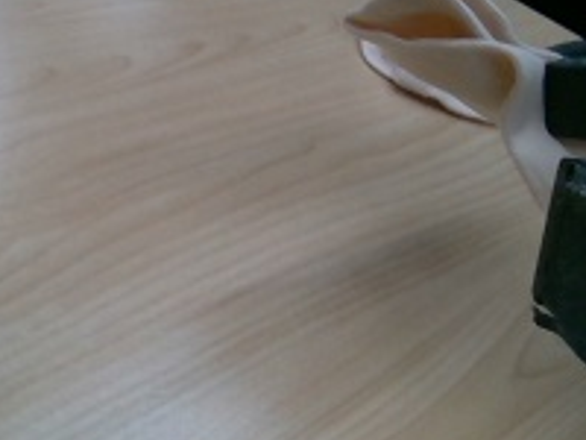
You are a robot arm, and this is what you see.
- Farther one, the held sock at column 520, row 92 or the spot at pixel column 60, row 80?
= spot at pixel column 60, row 80
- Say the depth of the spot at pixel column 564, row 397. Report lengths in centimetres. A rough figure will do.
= 25
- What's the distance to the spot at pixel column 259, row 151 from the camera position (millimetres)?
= 298
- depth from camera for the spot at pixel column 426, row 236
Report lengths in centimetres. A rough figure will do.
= 29
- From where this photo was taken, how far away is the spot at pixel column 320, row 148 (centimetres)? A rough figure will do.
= 32
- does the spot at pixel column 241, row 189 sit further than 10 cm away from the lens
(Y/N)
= Y
